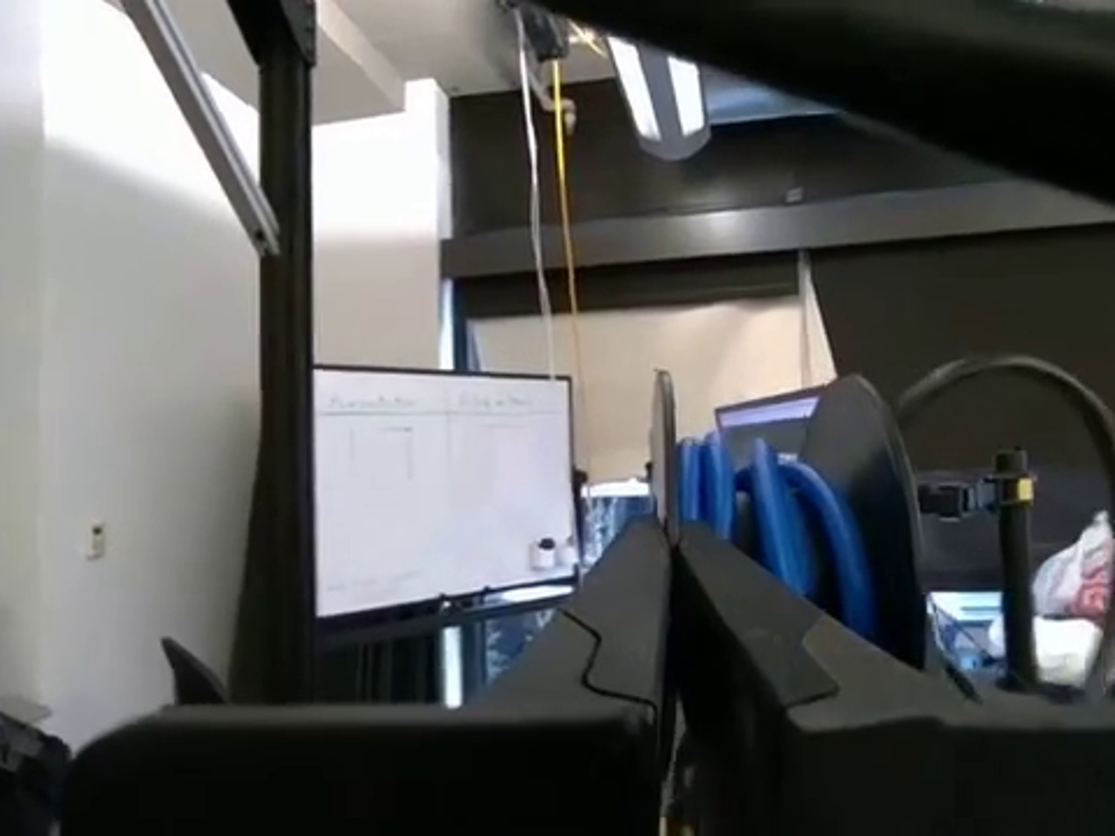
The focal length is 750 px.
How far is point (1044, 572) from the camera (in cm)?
291.4
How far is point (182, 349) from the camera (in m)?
2.87
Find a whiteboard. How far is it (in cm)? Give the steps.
Pixel: (440, 444)
Edges: (443, 375), (446, 596)
Apparent size = √((446 − 443)² + (596 − 375)²) = 221 px
True size ≈ 90.7 cm
Depth = focal length × true size / apparent size = 750 × 90.7 / 221 = 307.8 cm
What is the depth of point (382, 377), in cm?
293.4
